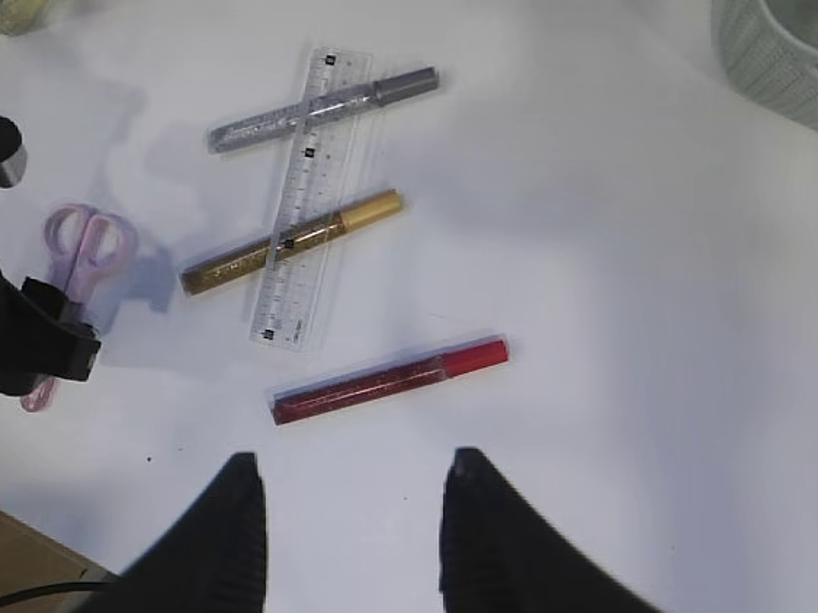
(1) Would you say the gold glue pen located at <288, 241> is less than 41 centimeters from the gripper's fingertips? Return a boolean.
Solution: true
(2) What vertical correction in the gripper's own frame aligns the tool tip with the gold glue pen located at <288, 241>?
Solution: 4.7 centimeters down
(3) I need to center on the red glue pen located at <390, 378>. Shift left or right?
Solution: right
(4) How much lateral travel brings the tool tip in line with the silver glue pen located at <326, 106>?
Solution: 0.7 centimeters to the left
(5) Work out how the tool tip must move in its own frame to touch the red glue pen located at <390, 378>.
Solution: 2.5 centimeters to the right, then 11.0 centimeters down, then 22.9 centimeters forward
